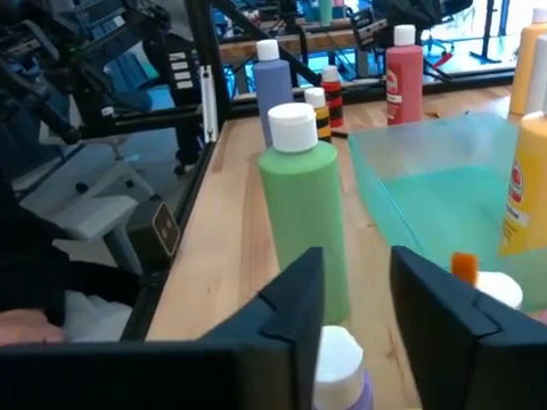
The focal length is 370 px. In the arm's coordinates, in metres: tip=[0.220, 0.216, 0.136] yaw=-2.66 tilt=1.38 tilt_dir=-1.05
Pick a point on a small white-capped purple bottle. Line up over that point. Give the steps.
Small white-capped purple bottle: at (334, 365)
Where the gripper would land: below the image
Error right in the image ≈ -0.017 m
Error up in the image ≈ 0.006 m
Image right, in the arm's axes = (cos(yaw), sin(yaw)) = (cos(-2.66), sin(-2.66)) = (-0.886, -0.463)
Image up, in the arm's axes = (-sin(yaw), cos(yaw)) = (0.463, -0.886)
Move = error right * image right + error up * image up = -0.017 * (-0.886, -0.463) + 0.006 * (0.463, -0.886) = (0.018, 0.003) m
New position = tip + move = (0.220, 0.216) + (0.018, 0.003) = (0.238, 0.219) m
Distance to move = sqrt(0.018^2 + 0.003^2) = 0.018 m
Lined up already (within 0.02 m)? 0.018 < 0.02, so yes
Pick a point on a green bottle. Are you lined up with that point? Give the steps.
Green bottle: at (300, 211)
Where the gripper would land: below the image
Error right in the image ≈ -0.037 m
Error up in the image ≈ 0.107 m
Image right, in the arm's axes = (cos(yaw), sin(yaw)) = (cos(-2.66), sin(-2.66)) = (-0.886, -0.463)
Image up, in the arm's axes = (-sin(yaw), cos(yaw)) = (0.463, -0.886)
Move = error right * image right + error up * image up = -0.037 * (-0.886, -0.463) + 0.107 * (0.463, -0.886) = (0.082, -0.078) m
New position = tip + move = (0.220, 0.216) + (0.082, -0.078) = (0.302, 0.138) m
Distance to move = sqrt(0.082^2 + (-0.078)^2) = 0.113 m
Lined up (within 0.02 m)? 0.113 >= 0.02, so no
